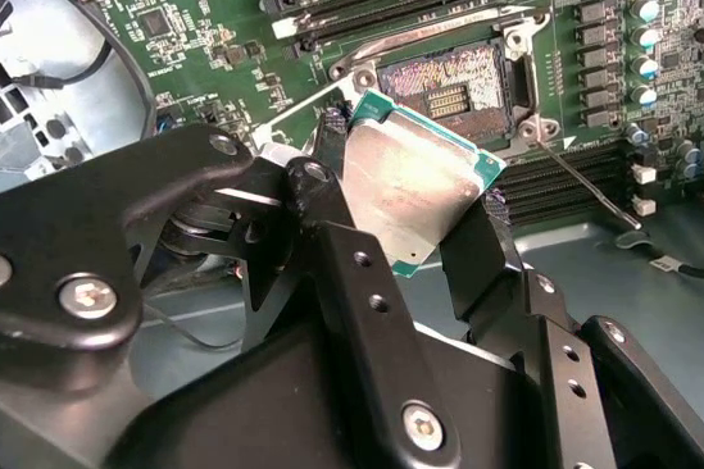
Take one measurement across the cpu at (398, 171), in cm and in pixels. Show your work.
Physical size: about 4.1 cm
Endpoints: (350, 129), (455, 221)
Apparent size = sqrt((455 - 350)^2 + (221 - 129)^2) = 140 px
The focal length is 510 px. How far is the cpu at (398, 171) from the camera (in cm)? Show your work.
Depth = focal length * physical size / apparent size = 510 * 4.1 / 140 = 14.9 cm
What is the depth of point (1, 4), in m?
0.20
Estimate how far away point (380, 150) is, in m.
0.14
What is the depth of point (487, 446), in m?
0.07
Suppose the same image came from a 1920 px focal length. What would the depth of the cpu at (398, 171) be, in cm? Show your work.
Depth = focal length * physical size / apparent size = 1920 * 4.1 / 140 = 56.2 cm
